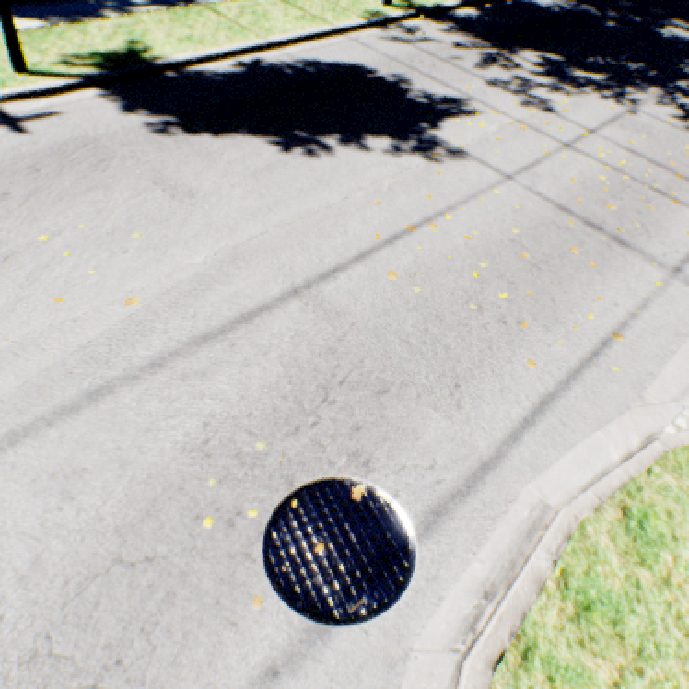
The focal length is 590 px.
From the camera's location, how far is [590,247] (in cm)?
754

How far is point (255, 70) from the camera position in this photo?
10.2 m

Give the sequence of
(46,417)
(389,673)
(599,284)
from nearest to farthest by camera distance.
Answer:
(389,673), (46,417), (599,284)

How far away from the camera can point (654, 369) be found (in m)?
6.10

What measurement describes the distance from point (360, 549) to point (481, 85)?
30.9ft

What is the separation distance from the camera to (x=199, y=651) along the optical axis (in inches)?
154

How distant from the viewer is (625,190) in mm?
8686

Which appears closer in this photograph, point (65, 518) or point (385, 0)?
point (65, 518)

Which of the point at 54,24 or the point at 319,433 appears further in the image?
the point at 54,24

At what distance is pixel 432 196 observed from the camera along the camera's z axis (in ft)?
26.2

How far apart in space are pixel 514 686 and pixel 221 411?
3053 mm

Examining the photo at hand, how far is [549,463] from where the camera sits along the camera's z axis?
17.0 feet

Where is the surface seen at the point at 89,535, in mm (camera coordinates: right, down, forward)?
(-1801, 1350, 4372)

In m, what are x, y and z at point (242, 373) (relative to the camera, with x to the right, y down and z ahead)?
(-0.93, 0.25, 5.54)

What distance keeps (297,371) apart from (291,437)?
0.75 meters

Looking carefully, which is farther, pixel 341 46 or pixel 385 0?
pixel 385 0

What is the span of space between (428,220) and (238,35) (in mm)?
6040

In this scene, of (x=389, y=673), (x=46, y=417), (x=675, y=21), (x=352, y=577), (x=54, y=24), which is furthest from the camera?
(x=675, y=21)

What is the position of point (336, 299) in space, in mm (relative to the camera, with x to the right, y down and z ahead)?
(-70, -498, 6370)

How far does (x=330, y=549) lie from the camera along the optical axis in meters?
4.45

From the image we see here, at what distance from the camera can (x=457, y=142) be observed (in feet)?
30.0

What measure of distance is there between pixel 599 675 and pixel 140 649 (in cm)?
302

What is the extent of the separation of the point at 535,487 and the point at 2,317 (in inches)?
200
